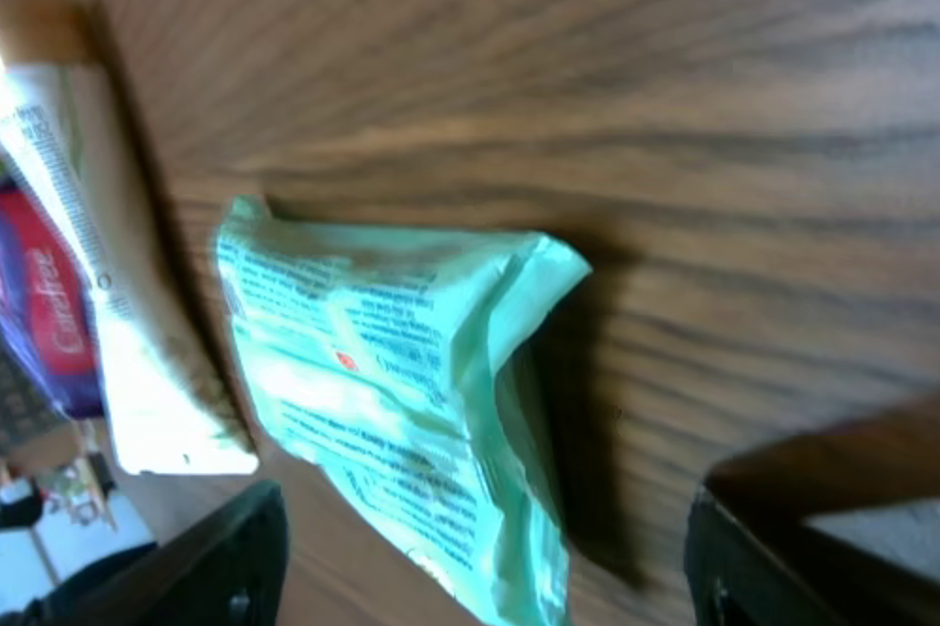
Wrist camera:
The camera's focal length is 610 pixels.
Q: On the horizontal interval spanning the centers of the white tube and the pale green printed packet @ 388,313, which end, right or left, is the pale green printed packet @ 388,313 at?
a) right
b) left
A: a)
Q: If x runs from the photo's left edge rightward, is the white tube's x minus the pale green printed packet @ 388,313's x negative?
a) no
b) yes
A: b)
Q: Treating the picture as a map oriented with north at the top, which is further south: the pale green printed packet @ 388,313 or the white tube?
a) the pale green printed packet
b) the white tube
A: a)
